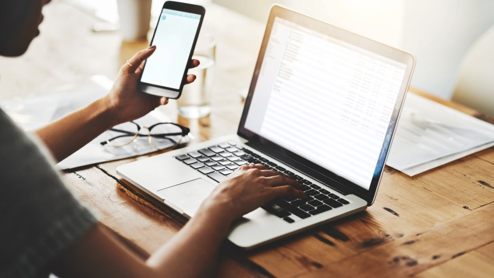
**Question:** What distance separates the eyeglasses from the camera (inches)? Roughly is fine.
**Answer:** ~45 in.

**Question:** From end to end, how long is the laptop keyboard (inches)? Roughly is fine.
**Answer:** ~10 in.

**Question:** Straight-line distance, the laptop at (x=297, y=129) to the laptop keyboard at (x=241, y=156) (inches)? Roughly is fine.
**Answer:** ~4 in.

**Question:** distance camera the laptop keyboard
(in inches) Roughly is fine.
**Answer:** ~42 in.

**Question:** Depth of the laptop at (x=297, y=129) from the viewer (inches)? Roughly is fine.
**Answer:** ~41 in.

